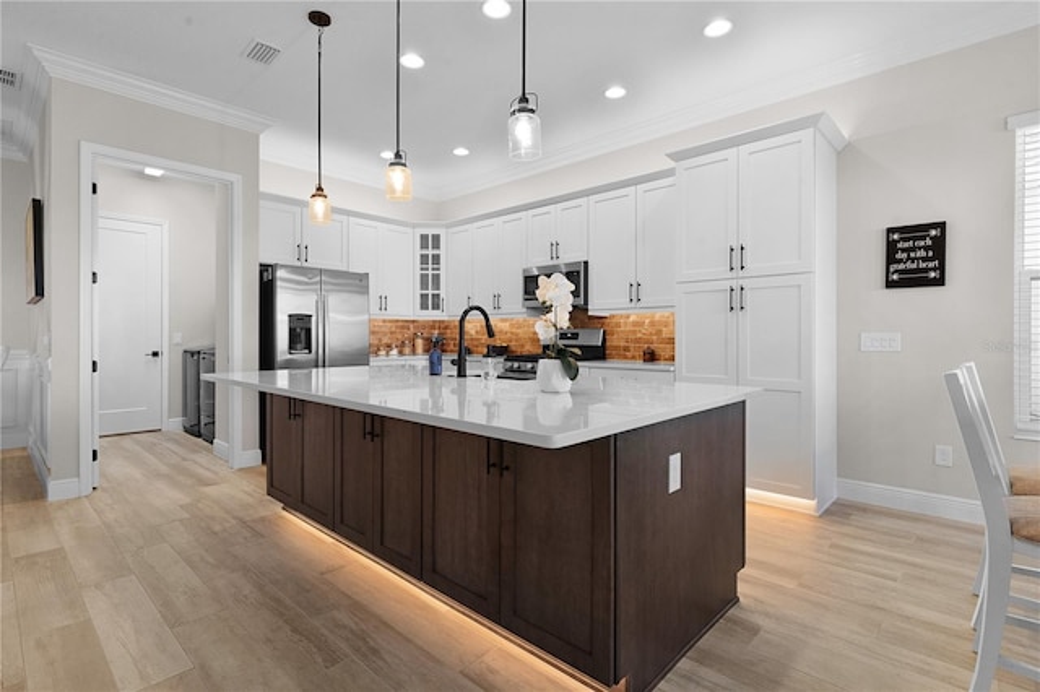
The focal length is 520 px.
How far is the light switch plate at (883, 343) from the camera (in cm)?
348.2
